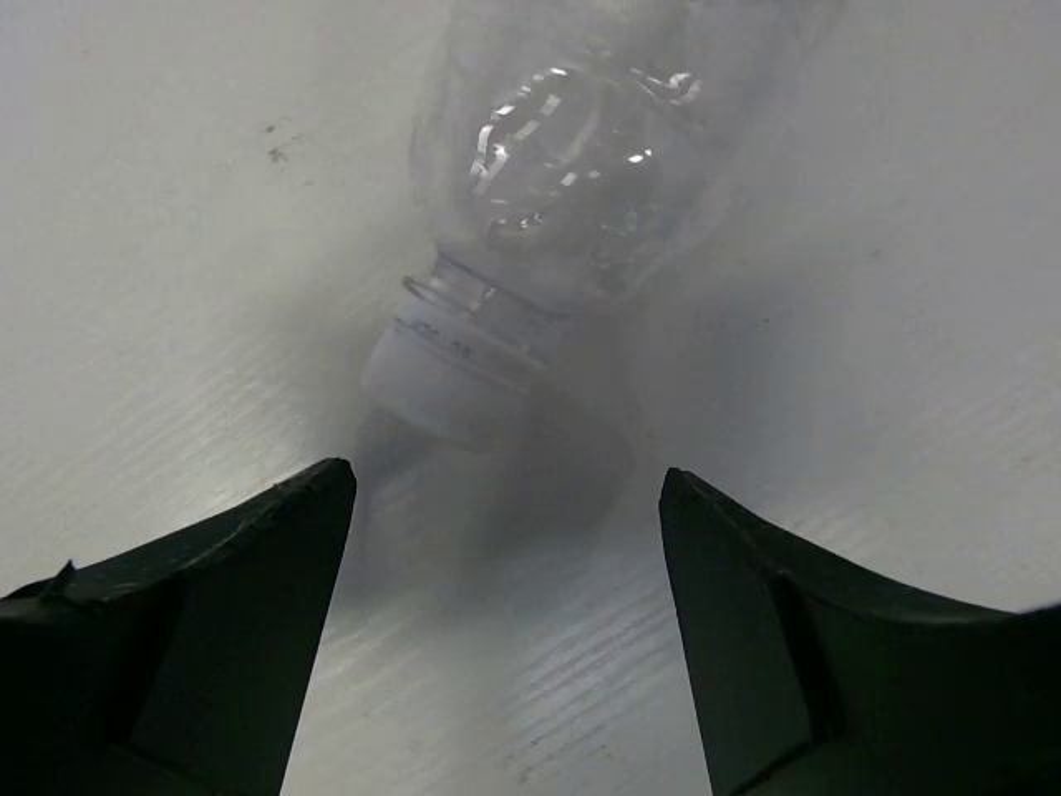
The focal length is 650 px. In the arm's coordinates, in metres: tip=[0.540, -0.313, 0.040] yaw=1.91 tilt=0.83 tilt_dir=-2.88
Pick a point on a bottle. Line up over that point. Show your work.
Bottle: at (581, 123)
Spot straight below the gripper: (502, 469)
Offset right in the picture ~ 0.017 m
Offset up in the picture ~ 0.081 m
Picture right, in the arm's axes = (cos(yaw), sin(yaw)) = (cos(1.91), sin(1.91)) = (-0.333, 0.943)
Picture up, in the arm's axes = (-sin(yaw), cos(yaw)) = (-0.943, -0.333)
Move = offset right * picture right + offset up * picture up = 0.017 * (-0.333, 0.943) + 0.081 * (-0.943, -0.333) = (-0.082, -0.011) m
Goal = tip + move = (0.540, -0.313) + (-0.082, -0.011) = (0.458, -0.324) m
Distance to move = sqrt((-0.082)**2 + (-0.011)**2) = 0.083 m
Lined up before the move (within 0.02 m)? 0.083 >= 0.02, so no
